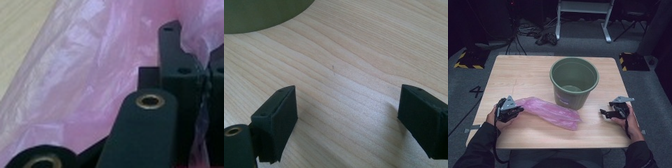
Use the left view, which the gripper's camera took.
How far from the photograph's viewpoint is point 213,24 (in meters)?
0.093

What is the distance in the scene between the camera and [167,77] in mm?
81

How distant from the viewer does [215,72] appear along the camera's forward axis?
0.082m

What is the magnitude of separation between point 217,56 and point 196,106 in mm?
15

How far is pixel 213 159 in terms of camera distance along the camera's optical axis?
8.5cm

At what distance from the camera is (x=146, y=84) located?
91 millimetres

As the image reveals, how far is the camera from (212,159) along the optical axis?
0.085 meters

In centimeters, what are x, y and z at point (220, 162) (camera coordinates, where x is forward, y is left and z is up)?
(8.5, -2.7, -2.0)

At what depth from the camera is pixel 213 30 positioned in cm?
9.3

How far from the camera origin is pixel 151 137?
0.209ft

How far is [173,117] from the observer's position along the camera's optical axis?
69 millimetres

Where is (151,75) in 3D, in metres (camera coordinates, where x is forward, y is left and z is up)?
(0.092, -0.011, 0.002)

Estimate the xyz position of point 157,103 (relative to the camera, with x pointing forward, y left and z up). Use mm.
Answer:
(74, -10, -4)
